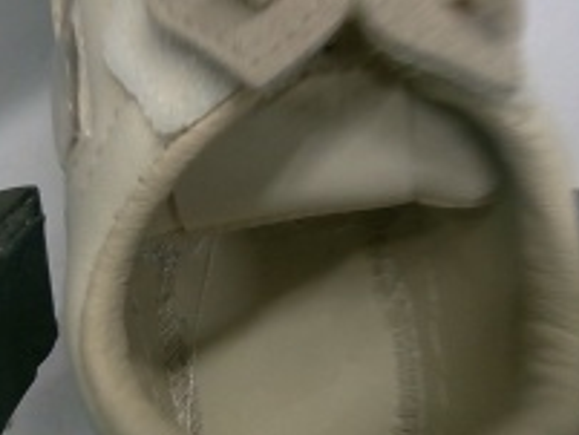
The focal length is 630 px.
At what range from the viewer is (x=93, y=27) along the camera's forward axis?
0.081 meters

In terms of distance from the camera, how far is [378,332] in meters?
0.088

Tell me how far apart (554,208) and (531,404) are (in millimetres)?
23

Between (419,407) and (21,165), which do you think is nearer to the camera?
(419,407)

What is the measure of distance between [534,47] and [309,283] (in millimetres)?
97

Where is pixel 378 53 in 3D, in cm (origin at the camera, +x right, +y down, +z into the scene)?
(1.1, -2.0, 7.7)

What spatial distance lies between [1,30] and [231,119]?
0.089 m

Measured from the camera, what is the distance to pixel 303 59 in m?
0.071

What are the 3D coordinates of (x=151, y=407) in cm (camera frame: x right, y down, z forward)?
(-1.4, 1.9, 6.0)

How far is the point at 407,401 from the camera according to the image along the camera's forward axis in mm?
84

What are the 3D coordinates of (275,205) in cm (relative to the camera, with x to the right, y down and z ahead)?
(-0.2, -0.1, 7.7)

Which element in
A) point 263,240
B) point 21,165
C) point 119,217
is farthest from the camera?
point 21,165

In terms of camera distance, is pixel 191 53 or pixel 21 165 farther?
pixel 21 165

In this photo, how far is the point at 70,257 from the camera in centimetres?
6.5

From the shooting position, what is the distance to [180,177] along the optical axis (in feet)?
0.238

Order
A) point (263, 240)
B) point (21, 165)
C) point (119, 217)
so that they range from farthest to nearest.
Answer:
point (21, 165)
point (263, 240)
point (119, 217)

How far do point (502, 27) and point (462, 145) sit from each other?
1.5 centimetres

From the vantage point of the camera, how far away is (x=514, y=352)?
0.075 meters

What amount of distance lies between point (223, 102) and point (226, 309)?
32 millimetres

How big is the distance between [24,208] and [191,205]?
0.031 metres

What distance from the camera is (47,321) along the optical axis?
0.307 ft

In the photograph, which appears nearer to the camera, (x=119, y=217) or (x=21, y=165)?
(x=119, y=217)

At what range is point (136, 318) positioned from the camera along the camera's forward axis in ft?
0.227
